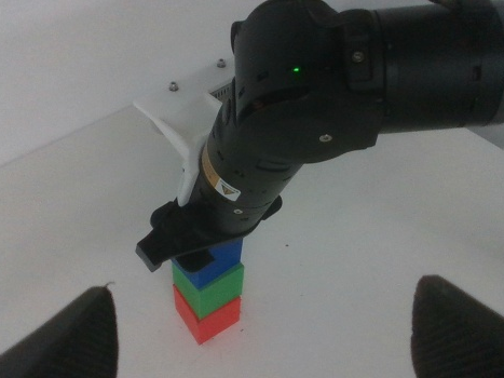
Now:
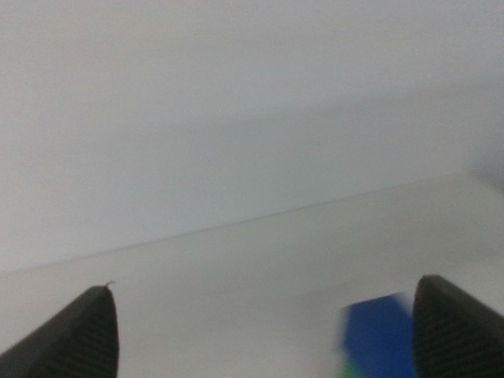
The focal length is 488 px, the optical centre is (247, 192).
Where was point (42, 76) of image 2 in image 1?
out of view
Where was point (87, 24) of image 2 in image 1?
out of view
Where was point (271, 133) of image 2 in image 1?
[86, 31]
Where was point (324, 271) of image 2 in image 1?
[172, 162]
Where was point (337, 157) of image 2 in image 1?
[165, 41]
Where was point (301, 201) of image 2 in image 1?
[140, 93]
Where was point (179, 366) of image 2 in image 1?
[46, 289]
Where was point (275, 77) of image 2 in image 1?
out of view
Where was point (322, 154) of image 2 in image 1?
[149, 42]
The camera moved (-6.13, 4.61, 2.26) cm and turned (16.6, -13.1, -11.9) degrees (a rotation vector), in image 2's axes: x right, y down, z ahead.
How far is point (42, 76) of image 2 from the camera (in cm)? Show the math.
Match in image 1: out of view, so can't triangulate
Depth by eye: about 51.8 cm
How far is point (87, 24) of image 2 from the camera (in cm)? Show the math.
Match in image 1: out of view, so can't triangulate
Depth by eye: about 51.3 cm
